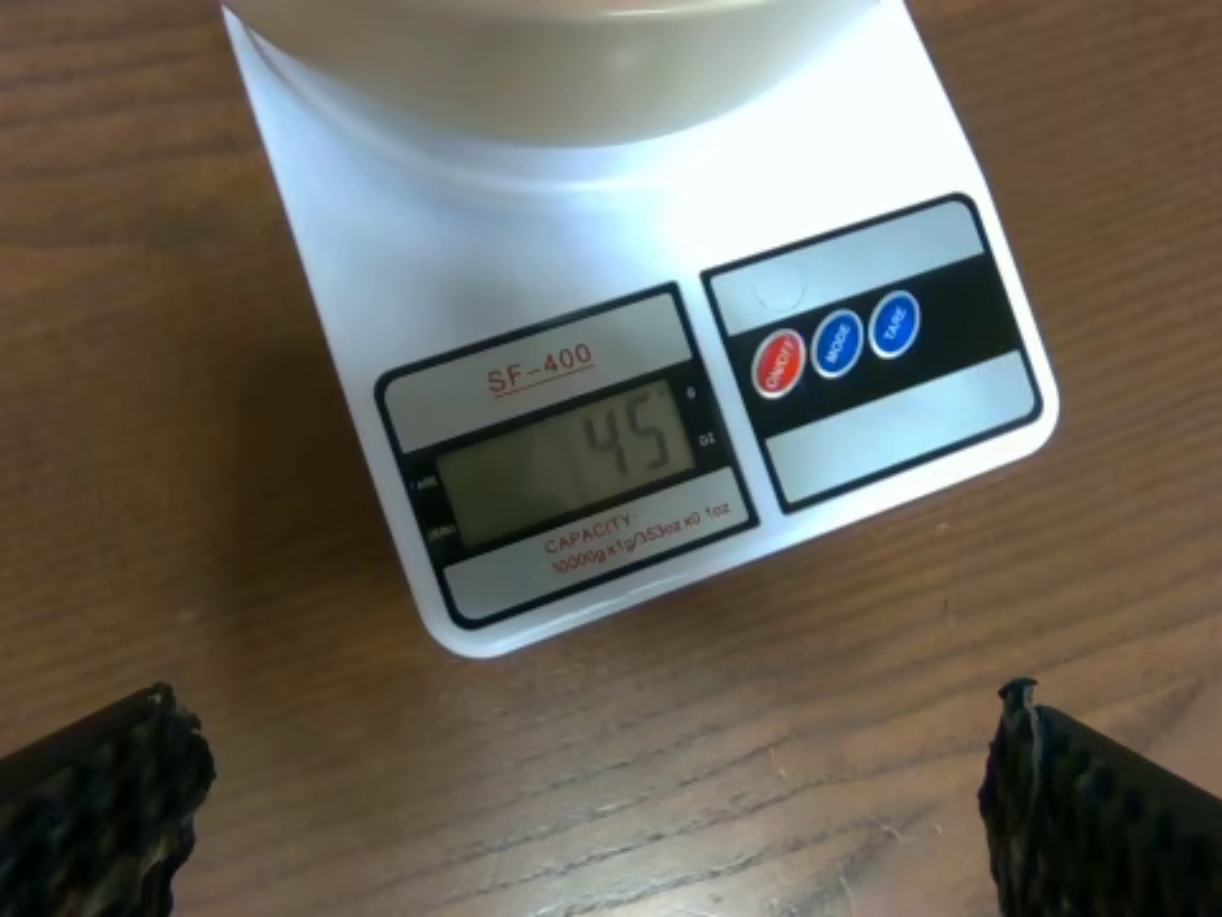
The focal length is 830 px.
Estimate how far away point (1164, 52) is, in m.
0.225
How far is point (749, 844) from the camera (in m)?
0.179
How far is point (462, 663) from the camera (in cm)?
18.0
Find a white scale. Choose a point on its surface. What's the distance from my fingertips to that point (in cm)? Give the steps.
Where the fingertips would meet: pixel (593, 752), depth ≈ 9.5 cm
White scale: pixel (683, 334), depth ≈ 17.5 cm
Ahead = object depth − fingertip depth = 17.5 − 9.5 = 8.0 cm
Right of the fingertips ≈ 1.8 cm
Down from the fingertips ≈ -6.0 cm
Total distance = √(ahead² + right² + down²) = √(8.0² + 1.8² + (-6.0)²) = 10.2 cm
